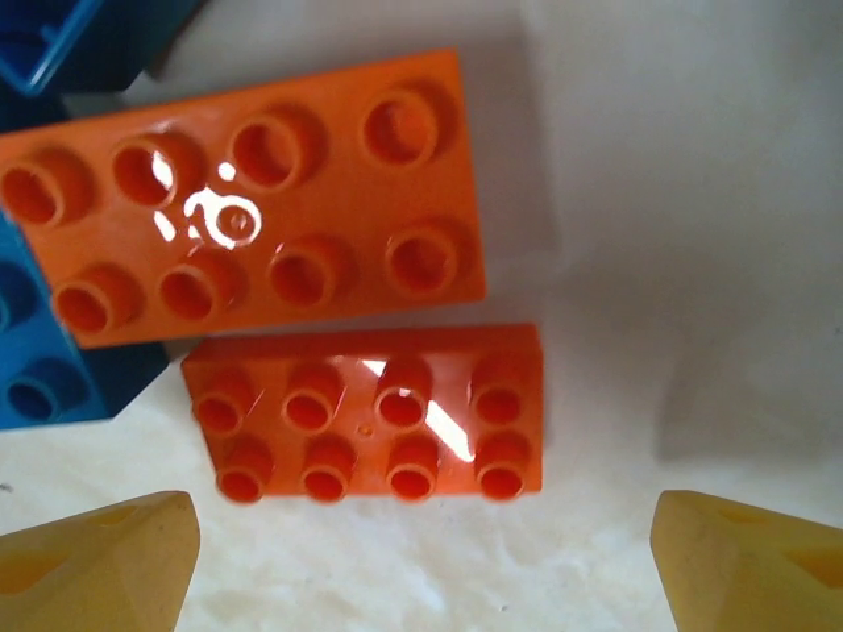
fingertip distance (the orange lego at 311,198) (centimeters): 6
